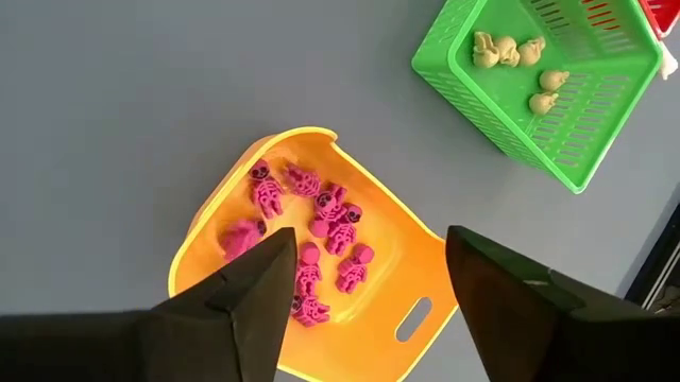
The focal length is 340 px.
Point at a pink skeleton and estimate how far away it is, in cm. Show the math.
Location: (268, 191)
Edges: (252, 198), (277, 182)
Size in pixels = √((277 − 252)² + (198 − 182)²) = 30 px
Real size ≈ 1.6 cm
Depth = focal length × real size / size in pixels = 340 × 1.6 / 30 = 18.1 cm
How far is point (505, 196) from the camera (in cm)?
28.5
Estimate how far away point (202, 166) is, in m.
0.184
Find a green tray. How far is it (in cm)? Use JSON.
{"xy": [602, 44], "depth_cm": 24.1}
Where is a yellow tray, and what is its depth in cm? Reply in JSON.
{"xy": [345, 350], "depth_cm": 21.5}
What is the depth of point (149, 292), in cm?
18.8
